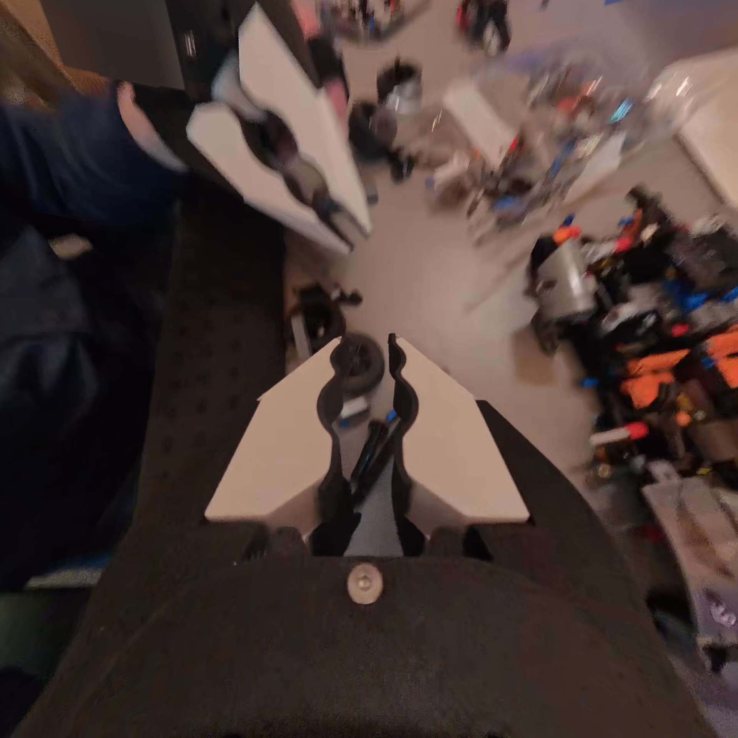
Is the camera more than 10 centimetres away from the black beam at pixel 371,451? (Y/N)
Y
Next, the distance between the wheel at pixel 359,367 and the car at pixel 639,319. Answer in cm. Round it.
16 centimetres
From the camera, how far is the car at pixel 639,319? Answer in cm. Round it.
16 centimetres
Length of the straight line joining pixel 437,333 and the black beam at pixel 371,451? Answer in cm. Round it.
9 centimetres
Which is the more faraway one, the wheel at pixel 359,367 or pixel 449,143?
pixel 449,143
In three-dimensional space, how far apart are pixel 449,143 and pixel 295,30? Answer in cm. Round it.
16 centimetres
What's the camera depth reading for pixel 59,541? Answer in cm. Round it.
30 centimetres
